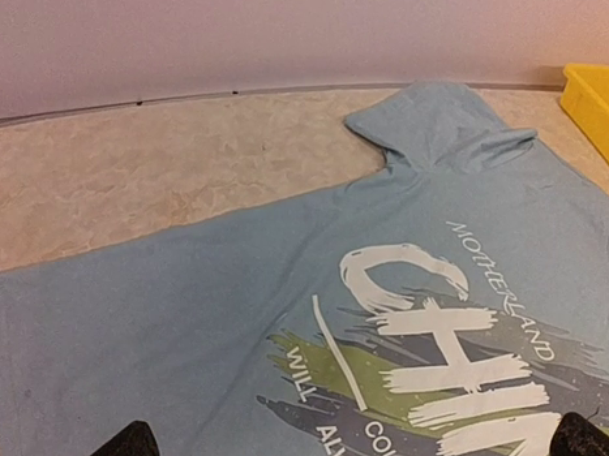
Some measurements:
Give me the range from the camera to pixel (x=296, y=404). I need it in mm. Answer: 300 mm
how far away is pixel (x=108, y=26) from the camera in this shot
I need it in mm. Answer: 442 mm
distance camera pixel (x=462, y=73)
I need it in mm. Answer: 579 mm
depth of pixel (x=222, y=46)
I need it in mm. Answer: 494 mm
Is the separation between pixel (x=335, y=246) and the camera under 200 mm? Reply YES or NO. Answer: NO
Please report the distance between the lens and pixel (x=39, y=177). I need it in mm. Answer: 417 mm
